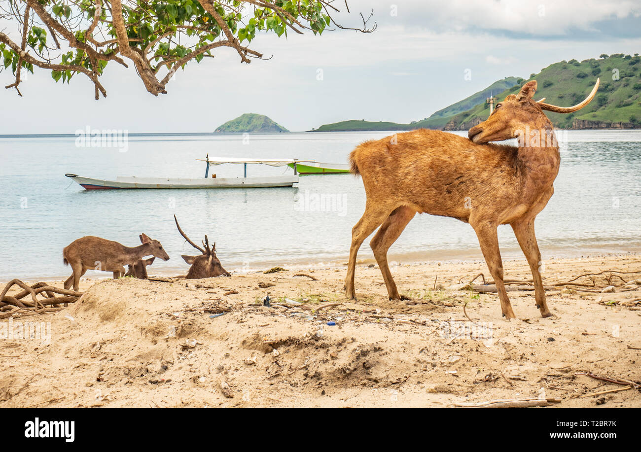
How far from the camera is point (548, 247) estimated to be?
1526 cm

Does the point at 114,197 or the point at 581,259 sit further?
the point at 114,197

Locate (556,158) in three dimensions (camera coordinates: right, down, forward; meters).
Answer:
(2.36, -0.67, 5.42)

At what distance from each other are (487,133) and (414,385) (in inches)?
111

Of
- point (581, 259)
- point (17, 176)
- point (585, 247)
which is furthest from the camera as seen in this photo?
point (17, 176)

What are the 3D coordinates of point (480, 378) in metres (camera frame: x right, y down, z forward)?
(1.22, 1.16, 4.14)

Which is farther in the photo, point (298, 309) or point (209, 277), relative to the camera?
point (209, 277)

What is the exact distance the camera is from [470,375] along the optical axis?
4.18m

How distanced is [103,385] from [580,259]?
1026 cm

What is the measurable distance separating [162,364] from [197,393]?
0.66m

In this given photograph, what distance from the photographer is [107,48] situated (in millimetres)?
6590

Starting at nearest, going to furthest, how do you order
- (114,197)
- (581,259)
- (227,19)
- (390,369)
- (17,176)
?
(390,369), (227,19), (581,259), (114,197), (17,176)

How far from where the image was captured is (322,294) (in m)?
6.65

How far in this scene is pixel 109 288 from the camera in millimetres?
6230

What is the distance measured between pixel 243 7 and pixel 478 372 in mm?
5700

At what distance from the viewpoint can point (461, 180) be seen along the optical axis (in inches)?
219

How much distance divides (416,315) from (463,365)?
4.28 ft

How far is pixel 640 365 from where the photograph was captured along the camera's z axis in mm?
4215

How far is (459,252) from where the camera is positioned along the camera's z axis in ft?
48.4

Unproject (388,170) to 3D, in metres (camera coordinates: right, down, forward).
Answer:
(0.75, -0.61, 5.97)

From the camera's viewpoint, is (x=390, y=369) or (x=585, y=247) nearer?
(x=390, y=369)

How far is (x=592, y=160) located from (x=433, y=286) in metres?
50.8
